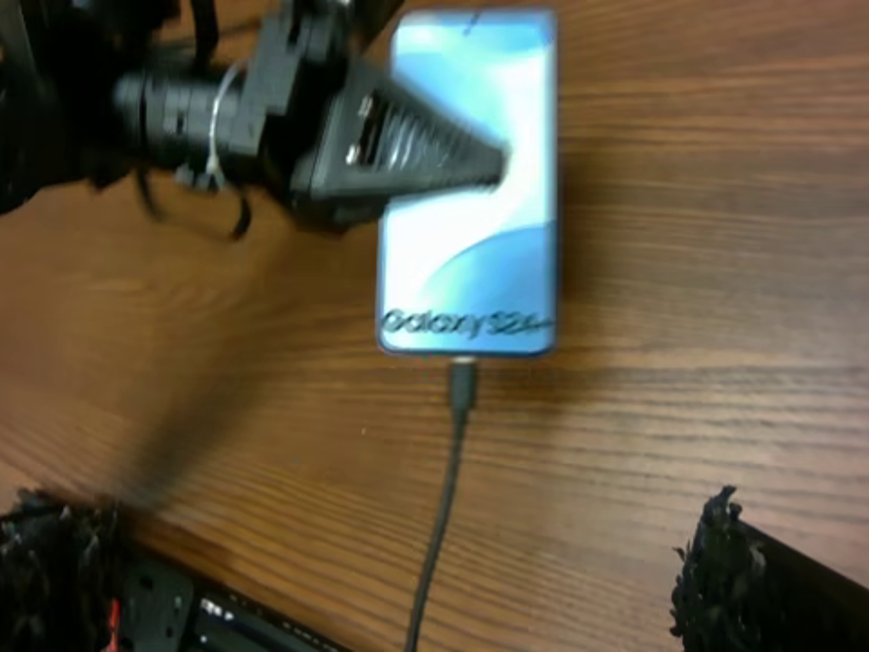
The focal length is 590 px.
In the approach direction, what's the distance between the fingertips and the phone? I need it in centimetres. Answer in JSON. Answer: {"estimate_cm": 16.3}
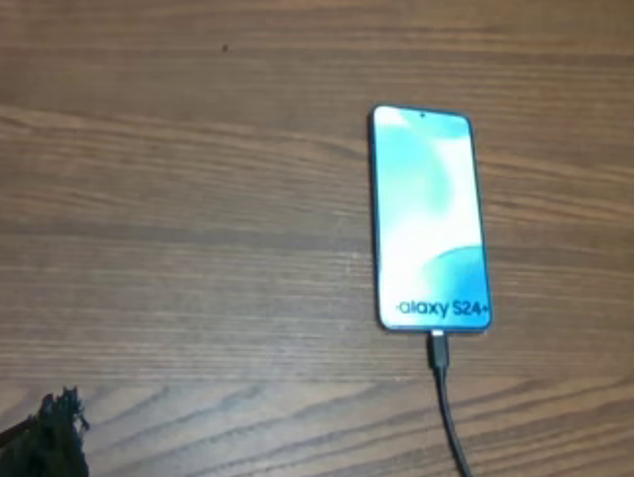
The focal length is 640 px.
In the approach direction, what's the distance between the fingertips and the phone? I need it in centimetres. Answer in JSON. Answer: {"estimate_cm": 30.5}
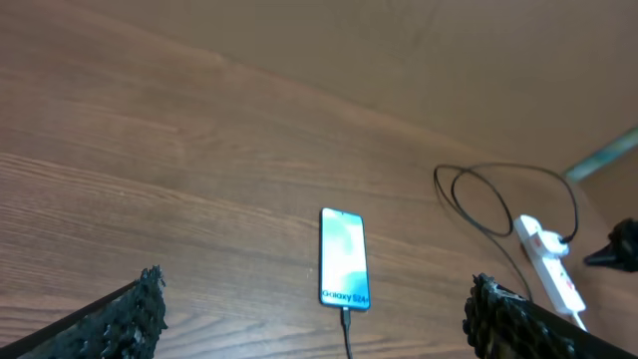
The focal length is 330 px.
In the approach direction, what's the distance between the fingertips and the phone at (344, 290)? I need it in centimetres. Answer in JSON. Answer: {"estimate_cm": 26.7}
